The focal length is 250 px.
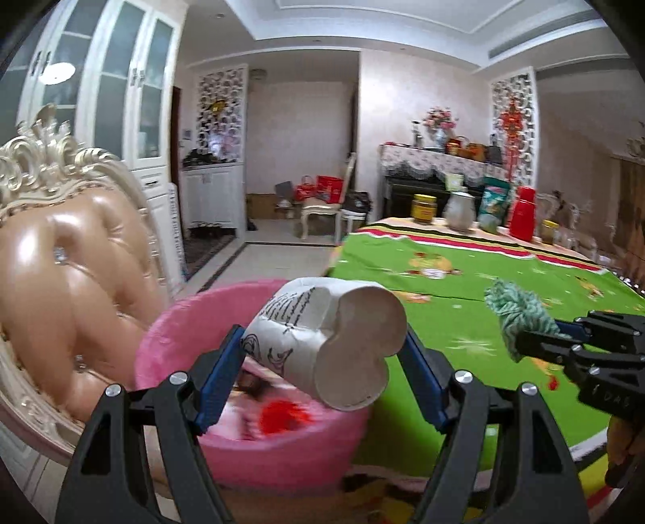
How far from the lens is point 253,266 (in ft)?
7.800

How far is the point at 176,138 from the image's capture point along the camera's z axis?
2.526 meters

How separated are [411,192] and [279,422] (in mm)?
2487

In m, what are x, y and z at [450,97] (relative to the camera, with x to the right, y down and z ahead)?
(1.611, -2.099, 2.266)

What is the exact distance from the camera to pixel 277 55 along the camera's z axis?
234.8 cm

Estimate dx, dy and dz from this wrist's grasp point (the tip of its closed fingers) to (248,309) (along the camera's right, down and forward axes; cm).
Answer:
(-10.4, 2.8, 21.1)

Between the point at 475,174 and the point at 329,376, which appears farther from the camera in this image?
the point at 475,174

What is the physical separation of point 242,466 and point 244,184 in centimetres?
349.5

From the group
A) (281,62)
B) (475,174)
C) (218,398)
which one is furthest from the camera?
(281,62)

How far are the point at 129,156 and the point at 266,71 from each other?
2.858 meters

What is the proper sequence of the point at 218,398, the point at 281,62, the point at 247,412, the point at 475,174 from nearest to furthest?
the point at 218,398 → the point at 247,412 → the point at 475,174 → the point at 281,62

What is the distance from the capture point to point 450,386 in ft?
0.232

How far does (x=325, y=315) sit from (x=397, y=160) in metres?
2.661

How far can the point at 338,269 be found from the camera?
0.481 metres

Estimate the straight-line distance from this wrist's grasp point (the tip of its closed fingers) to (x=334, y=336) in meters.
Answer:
0.048

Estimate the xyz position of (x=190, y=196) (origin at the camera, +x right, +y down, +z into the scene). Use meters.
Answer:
(-1.798, -0.945, 2.964)

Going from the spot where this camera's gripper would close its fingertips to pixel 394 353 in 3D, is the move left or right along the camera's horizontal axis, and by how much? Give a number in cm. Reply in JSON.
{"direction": "right", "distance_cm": 3.1}

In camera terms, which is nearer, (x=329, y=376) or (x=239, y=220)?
(x=329, y=376)

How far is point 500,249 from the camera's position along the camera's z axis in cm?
67.8

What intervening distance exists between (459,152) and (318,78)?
247.0 cm

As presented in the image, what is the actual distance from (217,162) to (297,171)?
1368mm

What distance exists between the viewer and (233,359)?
98 millimetres

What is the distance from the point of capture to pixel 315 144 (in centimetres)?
362.7

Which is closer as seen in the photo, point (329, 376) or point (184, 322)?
point (329, 376)

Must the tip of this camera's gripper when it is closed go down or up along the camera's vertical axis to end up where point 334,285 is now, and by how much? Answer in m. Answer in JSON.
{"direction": "up", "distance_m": 0.027}

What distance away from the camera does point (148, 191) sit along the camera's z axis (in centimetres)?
130.8

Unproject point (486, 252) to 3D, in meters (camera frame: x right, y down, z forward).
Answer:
(0.504, -0.040, 0.640)
